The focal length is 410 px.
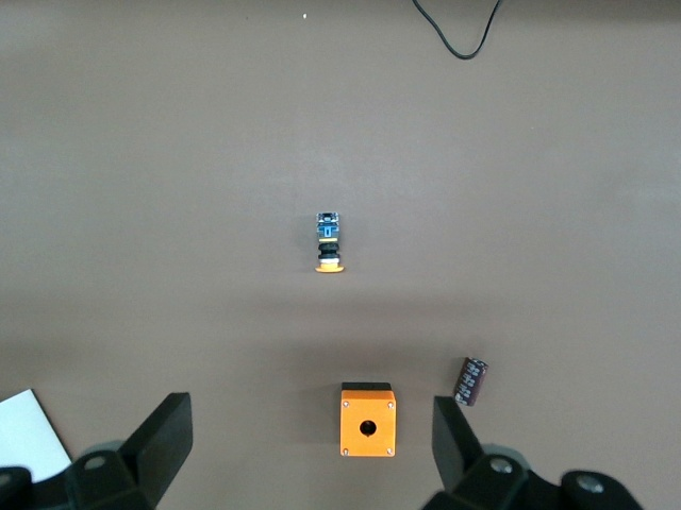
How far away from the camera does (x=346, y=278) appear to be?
0.588 metres

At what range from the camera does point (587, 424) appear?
1.970 feet

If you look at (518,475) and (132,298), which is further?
(132,298)

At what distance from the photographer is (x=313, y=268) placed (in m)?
0.588

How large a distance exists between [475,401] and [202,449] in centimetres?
40.8

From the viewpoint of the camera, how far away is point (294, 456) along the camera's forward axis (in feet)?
1.993

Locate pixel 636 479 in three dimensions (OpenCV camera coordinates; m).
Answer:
(0.435, 0.331, 0.605)

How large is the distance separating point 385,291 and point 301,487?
320mm

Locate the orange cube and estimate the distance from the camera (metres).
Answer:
(366, 421), 0.550 metres

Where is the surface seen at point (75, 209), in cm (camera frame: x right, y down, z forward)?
(-38.4, -6.7, 58.4)

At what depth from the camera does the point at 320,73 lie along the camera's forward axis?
1.865ft

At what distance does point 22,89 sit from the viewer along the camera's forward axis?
1.879 ft

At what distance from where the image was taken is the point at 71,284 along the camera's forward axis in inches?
23.29

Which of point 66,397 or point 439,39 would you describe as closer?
point 439,39

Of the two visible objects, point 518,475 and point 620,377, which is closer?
point 518,475

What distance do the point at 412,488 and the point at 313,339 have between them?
0.885 ft

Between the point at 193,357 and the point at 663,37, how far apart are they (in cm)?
79.7

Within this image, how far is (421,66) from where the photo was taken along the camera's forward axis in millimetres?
567
